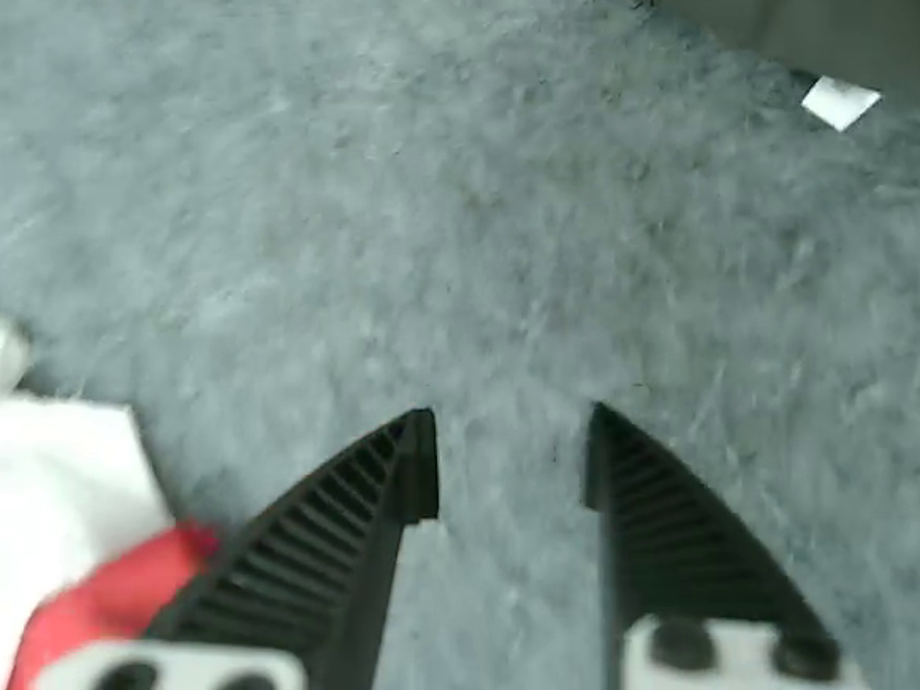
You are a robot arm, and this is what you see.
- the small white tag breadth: 17 millimeters
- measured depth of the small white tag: 222 millimeters
